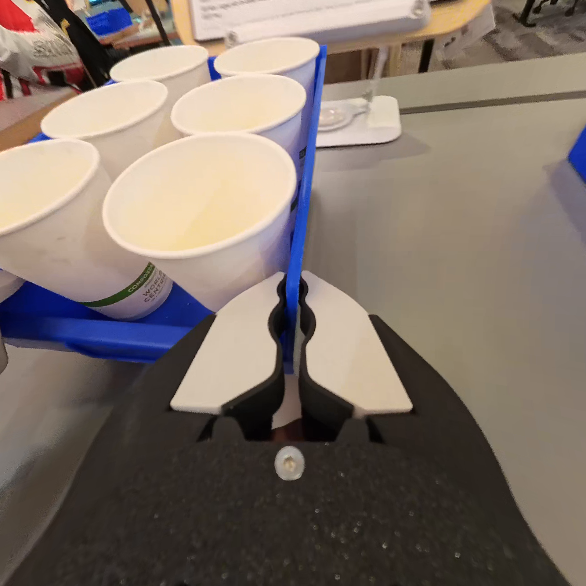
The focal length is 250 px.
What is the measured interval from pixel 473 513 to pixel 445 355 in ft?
0.509

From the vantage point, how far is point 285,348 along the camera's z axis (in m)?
0.126

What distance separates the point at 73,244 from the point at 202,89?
137 millimetres

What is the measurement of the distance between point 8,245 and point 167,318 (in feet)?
0.334

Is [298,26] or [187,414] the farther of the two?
[298,26]

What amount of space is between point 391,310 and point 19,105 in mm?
1007

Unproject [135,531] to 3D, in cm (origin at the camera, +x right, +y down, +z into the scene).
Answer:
(-2.6, 3.9, 4.1)

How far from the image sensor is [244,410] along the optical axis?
6.6 cm

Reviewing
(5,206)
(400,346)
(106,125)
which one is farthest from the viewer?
(106,125)

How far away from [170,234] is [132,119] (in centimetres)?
8.8

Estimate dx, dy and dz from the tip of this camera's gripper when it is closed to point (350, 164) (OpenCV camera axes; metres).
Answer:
(0.079, -0.166, 0.194)

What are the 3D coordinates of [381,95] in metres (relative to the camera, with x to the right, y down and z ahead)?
(0.163, -0.361, 0.450)

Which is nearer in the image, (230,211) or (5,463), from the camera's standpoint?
(230,211)

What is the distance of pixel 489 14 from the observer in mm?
1465

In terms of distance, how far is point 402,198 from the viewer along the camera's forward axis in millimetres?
281

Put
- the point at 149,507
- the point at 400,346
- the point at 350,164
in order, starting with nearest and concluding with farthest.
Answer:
the point at 149,507 → the point at 400,346 → the point at 350,164

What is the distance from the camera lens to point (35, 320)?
0.503ft

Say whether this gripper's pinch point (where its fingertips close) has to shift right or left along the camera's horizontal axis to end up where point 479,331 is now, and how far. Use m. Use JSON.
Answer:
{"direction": "right", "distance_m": 0.139}

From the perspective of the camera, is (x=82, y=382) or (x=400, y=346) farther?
(x=82, y=382)

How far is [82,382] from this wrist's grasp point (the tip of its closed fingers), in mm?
206

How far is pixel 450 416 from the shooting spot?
62 mm

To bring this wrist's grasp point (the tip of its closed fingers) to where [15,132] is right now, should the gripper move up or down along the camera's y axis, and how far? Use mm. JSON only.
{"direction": "up", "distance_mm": 335}

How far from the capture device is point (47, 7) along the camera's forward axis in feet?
2.899

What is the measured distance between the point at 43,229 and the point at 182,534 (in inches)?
5.77

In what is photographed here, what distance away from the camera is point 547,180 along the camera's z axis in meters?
0.263

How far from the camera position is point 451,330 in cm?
18.6

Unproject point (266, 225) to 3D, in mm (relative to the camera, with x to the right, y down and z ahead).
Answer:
(-11, -28, 102)
